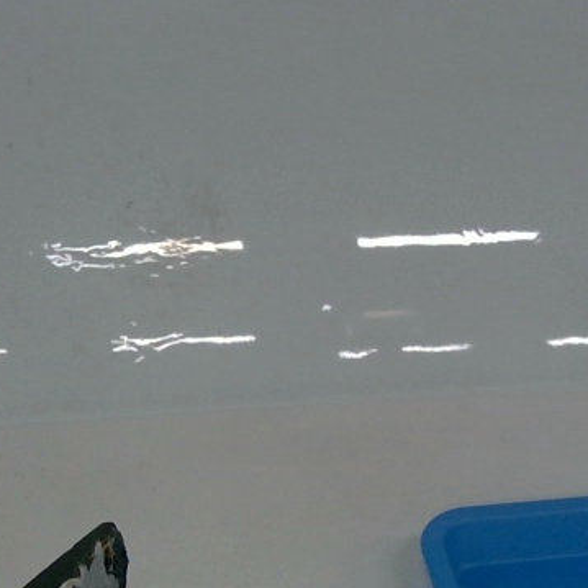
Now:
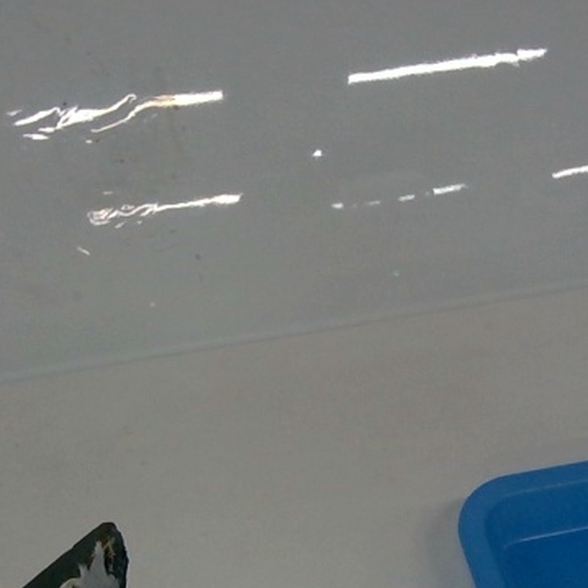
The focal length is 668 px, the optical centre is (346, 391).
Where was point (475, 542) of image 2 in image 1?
[435, 547]
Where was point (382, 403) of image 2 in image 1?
[366, 457]
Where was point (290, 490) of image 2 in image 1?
[282, 514]
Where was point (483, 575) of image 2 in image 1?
[440, 570]
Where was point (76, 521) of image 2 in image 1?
[92, 525]
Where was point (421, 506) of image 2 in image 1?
[393, 533]
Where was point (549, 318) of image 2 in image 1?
[515, 406]
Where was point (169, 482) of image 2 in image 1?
[177, 502]
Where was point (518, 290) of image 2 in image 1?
[490, 384]
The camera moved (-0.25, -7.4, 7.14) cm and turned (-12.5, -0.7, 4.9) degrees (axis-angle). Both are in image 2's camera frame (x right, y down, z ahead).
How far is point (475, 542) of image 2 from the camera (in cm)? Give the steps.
Match in image 1: (435, 547)
Lens distortion: small
With the camera's turn undone = (435, 547) rotated by (12.5, 0.7, -4.9) degrees = (448, 391)
Shift in y = 391 - 542 = -151 px
Pixels from centre = 391 - 391 = 0 px
Depth = (focal length * move down - pixels from centre * move ahead) / shift = (668 * (-7.4) - 0 * 7.14) / (-151) = (-4943.2 - 0) / (-151) = -4943.2 / (-151) = 32.7 cm
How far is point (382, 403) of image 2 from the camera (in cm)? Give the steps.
Match in image 1: (366, 457)
Lens distortion: small
With the camera's turn undone = (366, 457) rotated by (12.5, 0.7, -4.9) degrees = (374, 309)
Shift in y = 309 - 403 = -94 px
Pixels from centre = 309 - 391 = -82 px
Depth = (focal length * move down - pixels from centre * move ahead) / shift = (668 * (-7.4) - (-82) * 7.14) / (-94) = (-4943.2 - (-585.48)) / (-94) = -4357.72 / (-94) = 46.4 cm
